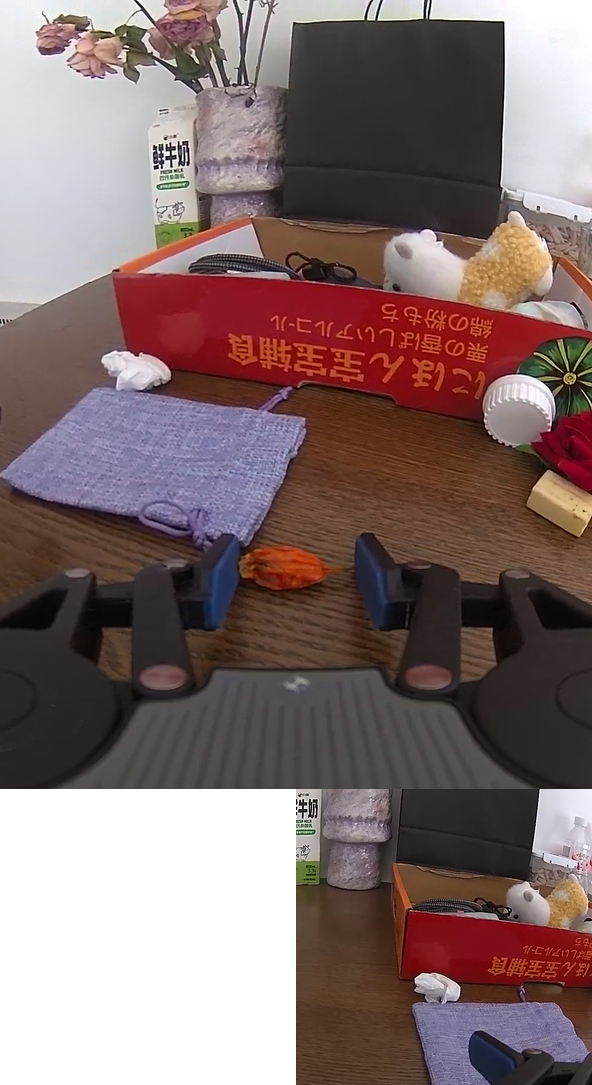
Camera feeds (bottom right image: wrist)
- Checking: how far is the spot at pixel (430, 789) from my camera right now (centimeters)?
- about 49.9 centimeters
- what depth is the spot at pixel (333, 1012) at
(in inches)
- about 8.8 inches
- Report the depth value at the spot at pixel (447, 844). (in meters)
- about 0.539 meters
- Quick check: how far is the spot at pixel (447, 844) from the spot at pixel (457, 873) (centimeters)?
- about 8.8 centimeters
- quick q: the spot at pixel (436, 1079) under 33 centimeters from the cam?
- yep
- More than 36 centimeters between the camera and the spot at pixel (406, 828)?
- yep
